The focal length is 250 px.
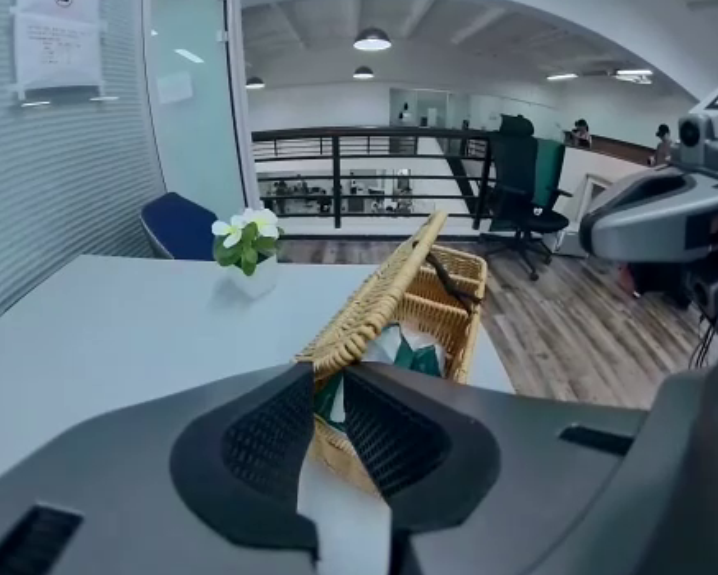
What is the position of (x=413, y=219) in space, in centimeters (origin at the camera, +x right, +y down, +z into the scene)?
(59.5, -72.2, 259.0)

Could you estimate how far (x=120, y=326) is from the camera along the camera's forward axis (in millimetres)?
311

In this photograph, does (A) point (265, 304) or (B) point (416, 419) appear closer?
(B) point (416, 419)

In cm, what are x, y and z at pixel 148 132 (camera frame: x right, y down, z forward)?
(-84.3, -60.0, 65.7)

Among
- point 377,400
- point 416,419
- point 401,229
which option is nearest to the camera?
point 416,419

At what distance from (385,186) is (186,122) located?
2.002 meters

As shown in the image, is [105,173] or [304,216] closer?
[105,173]

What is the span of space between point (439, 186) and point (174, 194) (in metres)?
2.461

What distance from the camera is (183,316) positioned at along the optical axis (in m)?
0.350

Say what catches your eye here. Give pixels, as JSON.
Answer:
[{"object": "lid", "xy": [380, 298]}]

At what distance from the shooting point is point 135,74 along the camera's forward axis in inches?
19.22

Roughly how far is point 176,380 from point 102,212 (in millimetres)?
752

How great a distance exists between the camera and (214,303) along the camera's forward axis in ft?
1.256

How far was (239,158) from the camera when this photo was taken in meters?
1.596

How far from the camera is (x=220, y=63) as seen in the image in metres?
1.123

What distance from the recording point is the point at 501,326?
4.510 feet

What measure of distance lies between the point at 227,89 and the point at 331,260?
5.129 feet

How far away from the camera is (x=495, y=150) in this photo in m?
1.620
